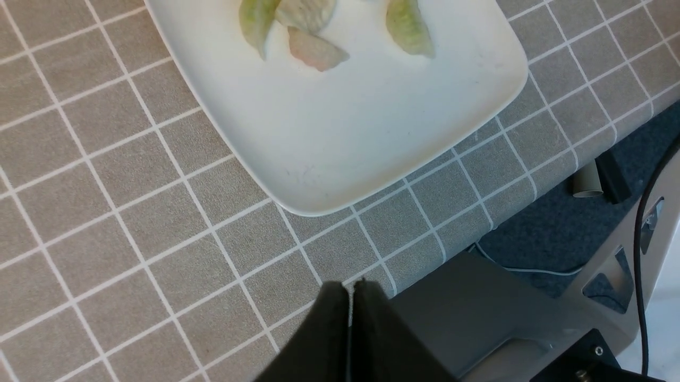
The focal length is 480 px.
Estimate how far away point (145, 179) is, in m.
0.320
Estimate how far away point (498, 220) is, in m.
0.386
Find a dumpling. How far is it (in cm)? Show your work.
Location: (407, 28)
Opposite edges: (391, 35), (425, 24)
Apparent span = √((425 - 391)² + (35 - 24)²) = 36 px
True span ≈ 2.6 cm
Distance = focal length · true span / apparent span = 480 · 2.6 / 36 = 34.7 cm
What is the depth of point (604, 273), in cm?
56.4
